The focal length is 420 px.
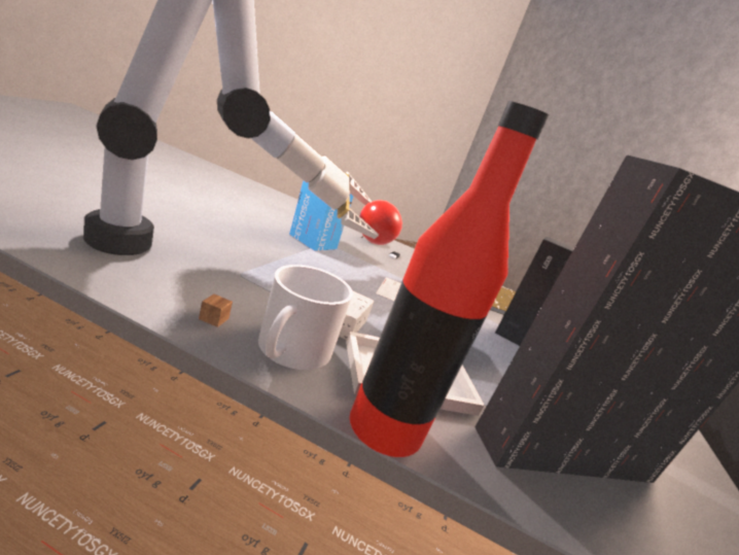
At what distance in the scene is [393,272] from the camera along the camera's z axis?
2.656ft

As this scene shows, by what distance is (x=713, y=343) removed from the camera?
38.3 cm

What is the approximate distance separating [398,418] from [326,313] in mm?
127

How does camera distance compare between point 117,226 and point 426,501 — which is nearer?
point 426,501

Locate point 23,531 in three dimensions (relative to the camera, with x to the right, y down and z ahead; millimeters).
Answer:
(-875, 643, 1038)

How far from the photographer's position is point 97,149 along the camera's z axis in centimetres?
89.9

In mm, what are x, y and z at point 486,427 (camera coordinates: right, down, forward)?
(121, 156, 433)

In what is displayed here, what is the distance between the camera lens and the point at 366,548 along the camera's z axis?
1295 millimetres

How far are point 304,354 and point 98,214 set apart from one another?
340mm

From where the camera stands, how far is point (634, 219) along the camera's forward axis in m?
0.323

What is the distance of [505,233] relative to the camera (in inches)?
12.48

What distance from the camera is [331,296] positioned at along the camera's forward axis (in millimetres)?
493

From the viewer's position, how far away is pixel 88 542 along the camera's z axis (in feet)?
3.491

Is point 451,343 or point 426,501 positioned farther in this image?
point 426,501

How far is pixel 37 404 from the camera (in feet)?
4.519

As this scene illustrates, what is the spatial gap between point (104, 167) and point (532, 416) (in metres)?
0.551

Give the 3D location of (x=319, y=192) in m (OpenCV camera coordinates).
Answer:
(-0.074, -0.125, 0.624)

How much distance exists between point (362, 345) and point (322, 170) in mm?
269

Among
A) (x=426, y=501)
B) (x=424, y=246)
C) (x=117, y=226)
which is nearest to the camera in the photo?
(x=424, y=246)

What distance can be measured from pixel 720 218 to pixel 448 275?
0.699 ft

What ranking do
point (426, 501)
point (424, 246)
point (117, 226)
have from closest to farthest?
point (424, 246) < point (426, 501) < point (117, 226)

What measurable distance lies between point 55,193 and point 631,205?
2.470ft
